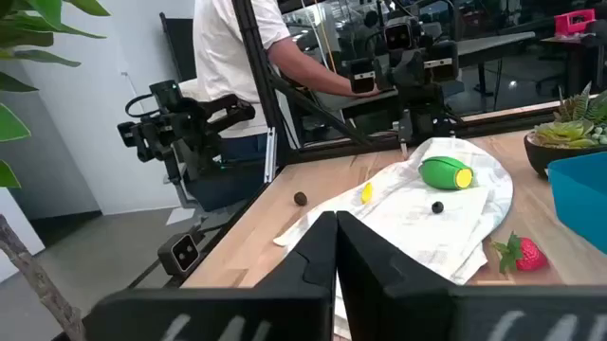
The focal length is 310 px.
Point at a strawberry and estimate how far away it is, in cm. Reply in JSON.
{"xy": [524, 257], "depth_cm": 29.6}
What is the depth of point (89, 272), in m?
2.404
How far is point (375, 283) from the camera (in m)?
0.062
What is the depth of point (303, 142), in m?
0.877
